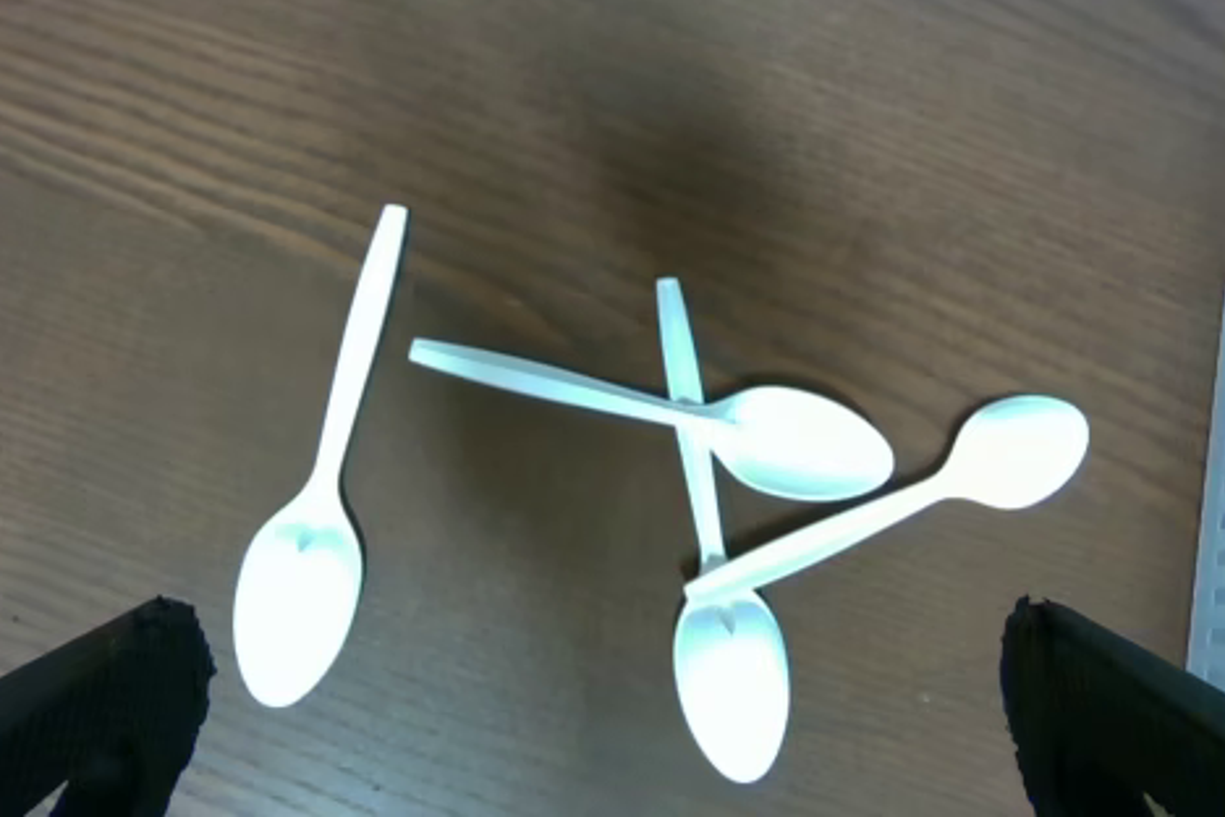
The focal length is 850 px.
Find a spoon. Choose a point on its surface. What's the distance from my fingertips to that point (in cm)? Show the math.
Where the fingertips would meet: pixel (587, 648), depth ≈ 9.5 cm
Spoon: pixel (302, 569), depth ≈ 26.5 cm
Forward = object depth − fingertip depth = 26.5 − 9.5 = 17.0 cm
Right of the fingertips ≈ -9.1 cm
Down from the fingertips ≈ 3.6 cm
Straight-line distance = √(forward² + right² + down²) = √(17.0² + (-9.1)² + 3.6²) = 19.6 cm
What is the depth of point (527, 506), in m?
0.286
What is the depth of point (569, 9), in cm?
34.4
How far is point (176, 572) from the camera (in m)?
0.268
